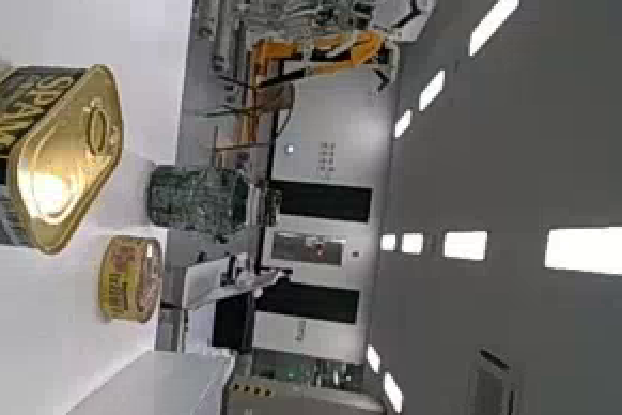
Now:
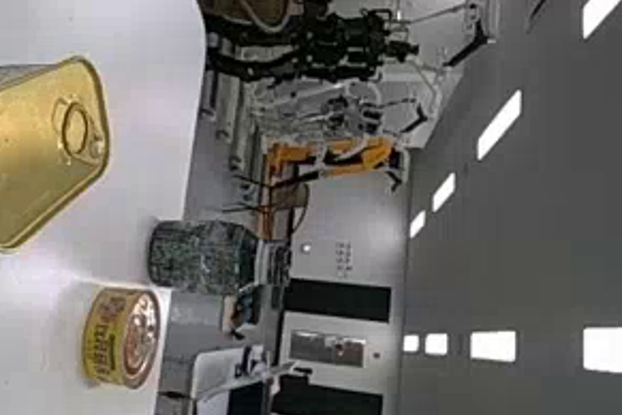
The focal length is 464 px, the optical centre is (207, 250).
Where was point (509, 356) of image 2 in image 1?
[479, 255]
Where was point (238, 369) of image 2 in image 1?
[223, 277]
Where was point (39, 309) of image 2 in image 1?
[65, 268]
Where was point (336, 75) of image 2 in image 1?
out of view
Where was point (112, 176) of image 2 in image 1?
hidden
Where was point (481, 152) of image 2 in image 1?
[474, 48]
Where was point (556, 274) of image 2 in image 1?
[532, 177]
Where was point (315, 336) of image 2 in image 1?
[296, 237]
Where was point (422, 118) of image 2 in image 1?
[415, 12]
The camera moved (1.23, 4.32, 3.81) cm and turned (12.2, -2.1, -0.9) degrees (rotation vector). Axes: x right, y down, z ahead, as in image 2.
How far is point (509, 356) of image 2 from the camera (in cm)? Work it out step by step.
In image 1: (479, 255)
Lens distortion: small
With the camera's turn undone = (479, 255) rotated by (-12.2, 2.1, 0.9) degrees = (509, 362)
Shift in y = 362 - 356 = 6 px, too small to triangulate
Depth by eye: about 416.7 cm
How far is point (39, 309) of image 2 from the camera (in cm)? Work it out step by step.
In image 1: (65, 268)
Lens distortion: small
With the camera's turn undone = (65, 268) rotated by (-12.2, 2.1, 0.9) degrees = (78, 366)
Shift in y = 366 - 309 = 57 px
Pixels from centre = 366 - 250 = 116 px
Depth = (focal length * move down - pixels from centre * move ahead) / shift = (464 * 4.32 - 116 * 3.81) / 57 = (2004.48 - 441.96) / 57 = 1562.52 / 57 = 27.4 cm
